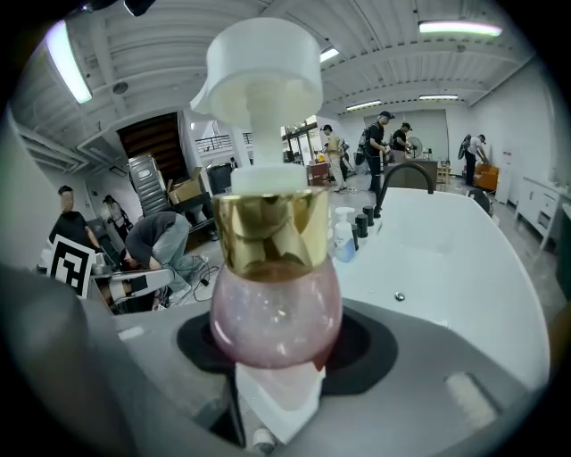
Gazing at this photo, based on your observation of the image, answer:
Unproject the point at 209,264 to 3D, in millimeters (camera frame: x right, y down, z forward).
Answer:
(-1046, 495, 1622)

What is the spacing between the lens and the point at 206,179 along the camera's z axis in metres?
2.50

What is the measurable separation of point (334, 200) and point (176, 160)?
425.6 cm

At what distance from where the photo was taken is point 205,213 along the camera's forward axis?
266.5cm

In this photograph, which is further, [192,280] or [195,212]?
[195,212]

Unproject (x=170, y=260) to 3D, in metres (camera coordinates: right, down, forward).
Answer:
(-1.203, 0.336, 1.115)

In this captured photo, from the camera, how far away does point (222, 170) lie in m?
2.69

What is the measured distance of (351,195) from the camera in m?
2.92

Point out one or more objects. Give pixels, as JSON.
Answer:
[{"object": "pink pump bottle", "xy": [275, 303]}]

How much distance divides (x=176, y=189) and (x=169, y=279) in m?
1.63

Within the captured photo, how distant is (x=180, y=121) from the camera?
81.20 inches

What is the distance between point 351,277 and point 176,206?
2347mm

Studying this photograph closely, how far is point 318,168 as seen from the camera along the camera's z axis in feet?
14.76

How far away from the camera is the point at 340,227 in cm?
35.1

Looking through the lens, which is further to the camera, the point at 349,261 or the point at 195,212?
the point at 195,212

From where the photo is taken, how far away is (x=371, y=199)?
7.841 ft

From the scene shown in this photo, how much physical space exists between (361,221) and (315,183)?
453.1 cm
